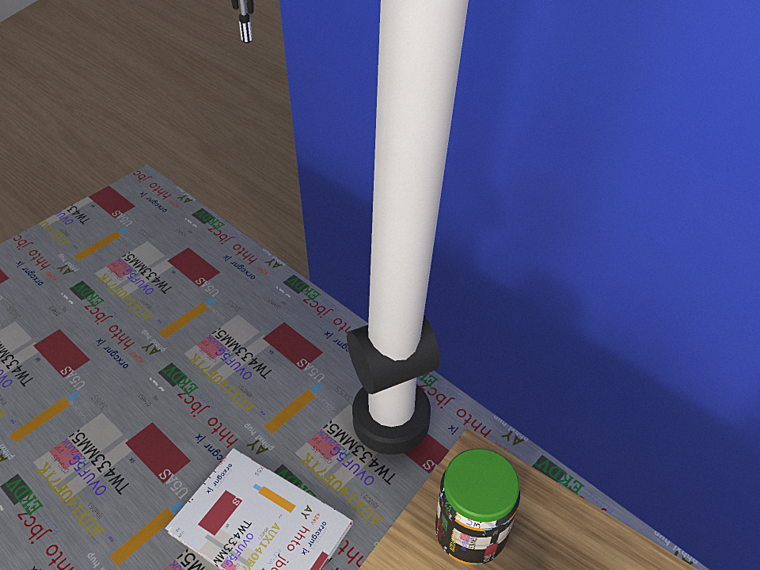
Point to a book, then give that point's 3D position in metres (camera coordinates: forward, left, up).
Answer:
[257, 521], at (0.799, 0.138, -0.267)

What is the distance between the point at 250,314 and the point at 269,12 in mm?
2420

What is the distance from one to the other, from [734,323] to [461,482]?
53.1cm

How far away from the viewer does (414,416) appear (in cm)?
86.5

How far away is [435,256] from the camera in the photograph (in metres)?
1.416

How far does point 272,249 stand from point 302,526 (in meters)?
1.363

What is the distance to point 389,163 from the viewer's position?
54.3 cm

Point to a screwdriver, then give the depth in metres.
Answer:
[245,24], 0.954 metres

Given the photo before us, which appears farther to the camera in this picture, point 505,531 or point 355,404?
point 355,404

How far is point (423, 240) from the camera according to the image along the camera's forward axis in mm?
610

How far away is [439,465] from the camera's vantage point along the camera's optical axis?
2.815 ft

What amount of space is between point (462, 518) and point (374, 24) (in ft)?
2.687

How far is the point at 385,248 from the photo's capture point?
2.033 feet

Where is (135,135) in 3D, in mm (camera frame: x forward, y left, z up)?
(2468, 854, 522)

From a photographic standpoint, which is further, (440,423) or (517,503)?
(440,423)

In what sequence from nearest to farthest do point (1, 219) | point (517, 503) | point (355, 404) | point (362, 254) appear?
point (517, 503) < point (355, 404) < point (362, 254) < point (1, 219)

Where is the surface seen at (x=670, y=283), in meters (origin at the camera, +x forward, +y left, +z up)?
(1.043, -0.428, 0.002)

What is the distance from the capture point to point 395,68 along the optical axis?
1.561ft

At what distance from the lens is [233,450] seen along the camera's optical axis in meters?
0.860
